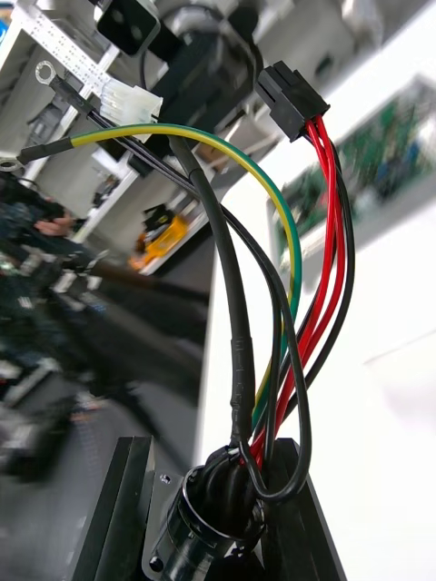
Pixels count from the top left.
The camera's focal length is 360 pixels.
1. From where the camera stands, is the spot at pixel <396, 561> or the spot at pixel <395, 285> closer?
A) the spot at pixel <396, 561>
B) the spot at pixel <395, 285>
A
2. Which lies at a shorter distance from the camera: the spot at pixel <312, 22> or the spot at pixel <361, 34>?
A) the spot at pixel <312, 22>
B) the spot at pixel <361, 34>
B
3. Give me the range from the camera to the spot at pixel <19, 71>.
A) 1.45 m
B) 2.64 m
B
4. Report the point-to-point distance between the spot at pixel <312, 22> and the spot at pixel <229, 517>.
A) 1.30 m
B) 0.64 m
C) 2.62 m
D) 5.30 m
C
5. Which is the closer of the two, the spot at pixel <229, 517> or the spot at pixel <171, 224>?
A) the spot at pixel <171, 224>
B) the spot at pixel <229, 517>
B
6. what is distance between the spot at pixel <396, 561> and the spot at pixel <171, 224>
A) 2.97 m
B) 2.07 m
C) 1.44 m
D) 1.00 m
A
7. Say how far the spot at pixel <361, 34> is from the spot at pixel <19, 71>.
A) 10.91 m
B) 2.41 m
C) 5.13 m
B
